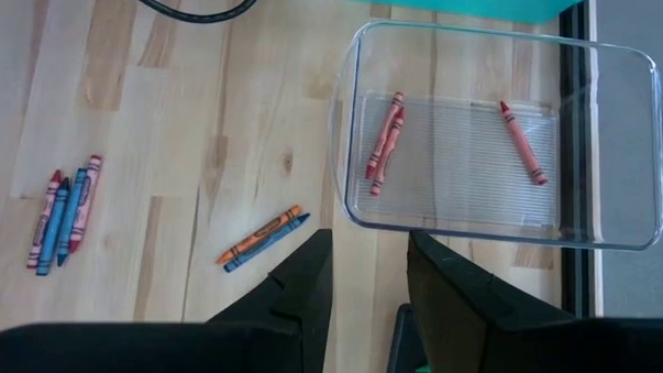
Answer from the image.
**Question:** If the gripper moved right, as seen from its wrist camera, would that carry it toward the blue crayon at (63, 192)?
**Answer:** no

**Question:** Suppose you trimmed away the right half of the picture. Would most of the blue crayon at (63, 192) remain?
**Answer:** yes

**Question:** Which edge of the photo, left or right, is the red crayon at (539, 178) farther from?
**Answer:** left

